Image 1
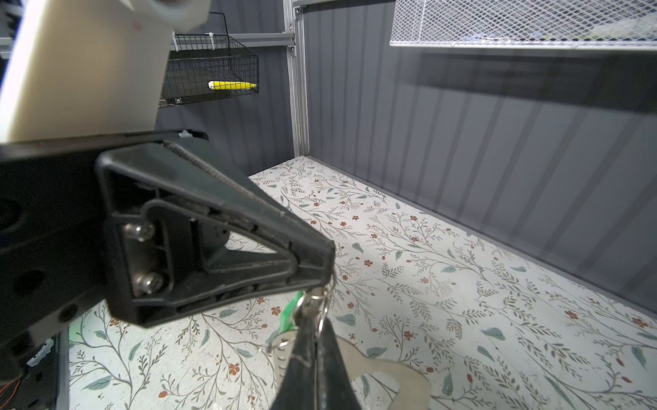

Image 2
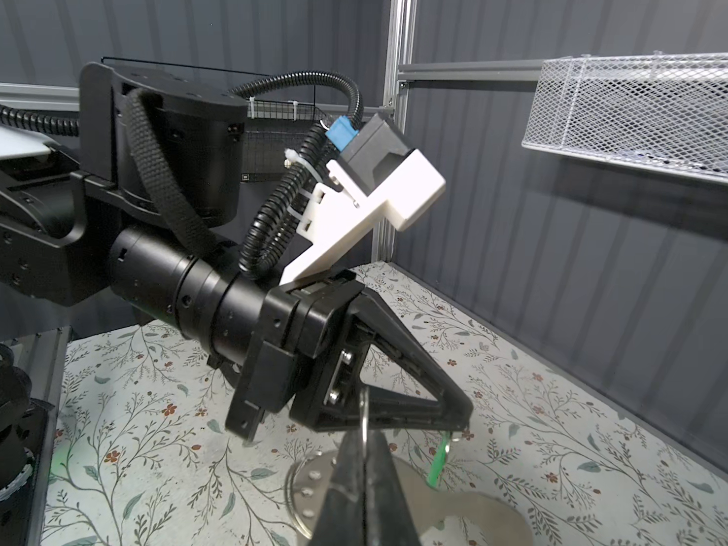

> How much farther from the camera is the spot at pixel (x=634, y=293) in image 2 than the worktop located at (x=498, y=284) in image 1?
9.0 cm
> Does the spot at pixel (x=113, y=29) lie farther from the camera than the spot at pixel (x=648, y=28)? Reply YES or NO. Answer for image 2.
YES
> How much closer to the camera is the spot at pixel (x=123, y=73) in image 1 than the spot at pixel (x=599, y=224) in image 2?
44.5 cm
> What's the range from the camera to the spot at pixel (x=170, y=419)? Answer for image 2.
About 47.2 cm
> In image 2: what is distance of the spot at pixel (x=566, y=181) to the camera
About 56.0 cm
